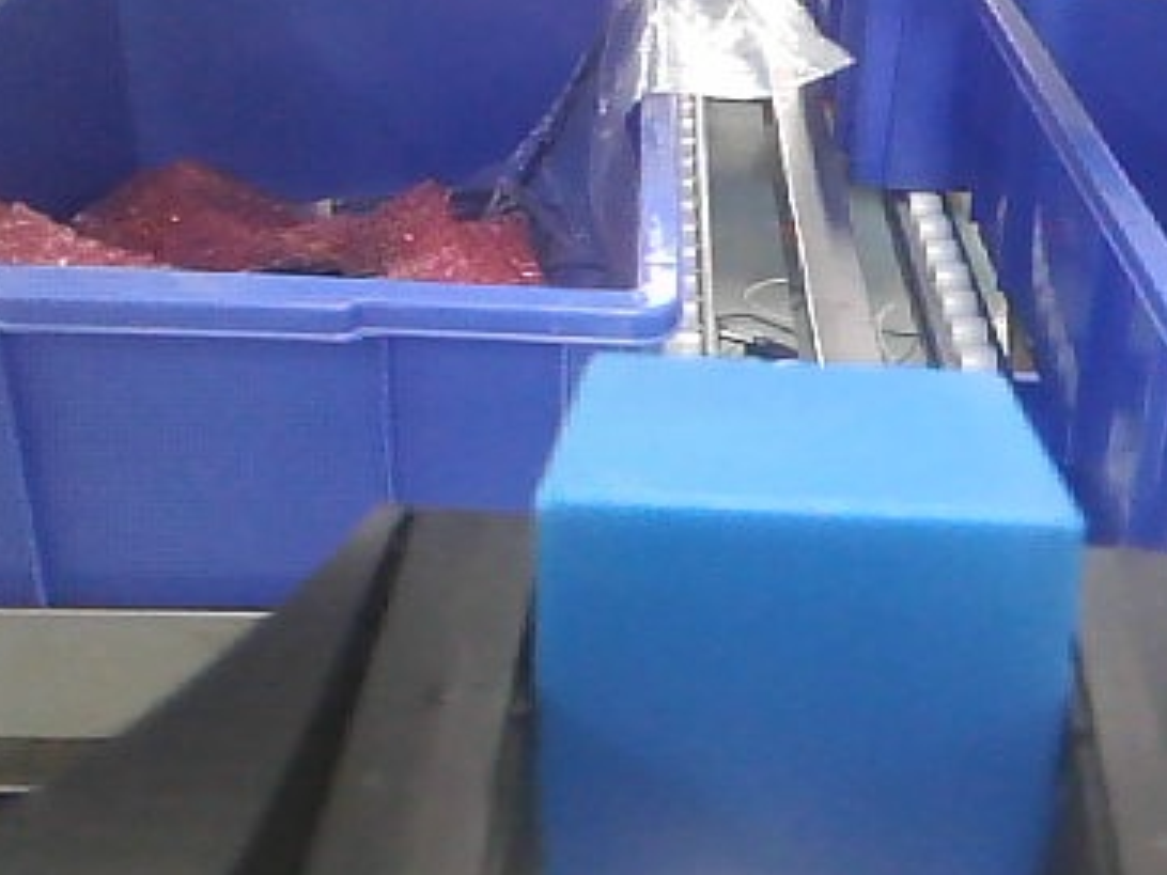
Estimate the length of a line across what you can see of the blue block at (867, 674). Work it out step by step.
Actual size ≈ 3.3 cm
Edges: (541, 665), (1070, 681)
Size in the image = √((1070 - 541)² + (681 - 665)²) = 529 px
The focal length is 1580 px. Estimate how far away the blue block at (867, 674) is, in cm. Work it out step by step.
Depth = focal length × actual size / size in the image = 1580 × 3.3 / 529 = 9.9 cm
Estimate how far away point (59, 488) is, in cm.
60.1
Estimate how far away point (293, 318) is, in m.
0.56
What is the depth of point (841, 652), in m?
0.10
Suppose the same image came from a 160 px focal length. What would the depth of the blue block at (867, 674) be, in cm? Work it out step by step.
Depth = focal length × actual size / size in the image = 160 × 3.3 / 529 = 1.0 cm
